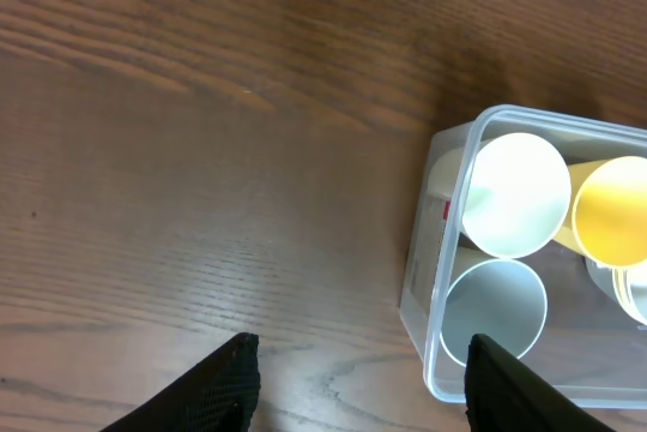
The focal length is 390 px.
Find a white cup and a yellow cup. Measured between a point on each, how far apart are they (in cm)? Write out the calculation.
White cup: at (495, 306), depth ~ 29.4 cm
Yellow cup: at (615, 229), depth ~ 28.0 cm
Difference in the image plane ~ 10.1 cm
Depth difference = 29.4 - 28.0 = 1.4 cm
Straight-line distance = sqrt(difference in the image plane**2 + depth difference**2) = sqrt(10.1**2 + 1.4**2) = 10.2 cm
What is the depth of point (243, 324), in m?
0.314
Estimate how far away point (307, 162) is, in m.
0.302
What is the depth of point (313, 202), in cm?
30.8
